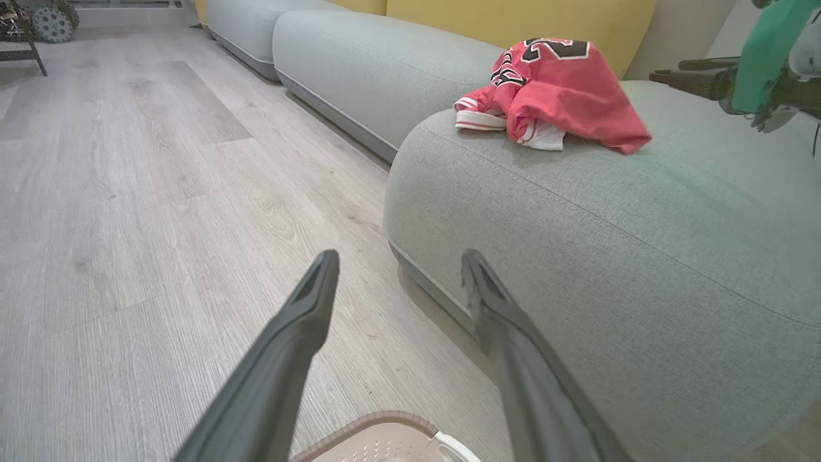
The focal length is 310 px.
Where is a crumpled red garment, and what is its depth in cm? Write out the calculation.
Location: (558, 96)
Edges: (550, 151), (555, 39)
Size in pixels = sqrt((555 - 550)^2 + (151 - 39)^2) = 112 px
True size ≈ 14.1 cm
Distance from the camera = focal length * true size / size in pixels = 310 * 14.1 / 112 = 39.0 cm
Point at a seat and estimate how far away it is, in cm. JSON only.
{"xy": [609, 256], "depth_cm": 32.4}
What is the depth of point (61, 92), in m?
1.283
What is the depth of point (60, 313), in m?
0.517
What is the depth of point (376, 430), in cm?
32.9
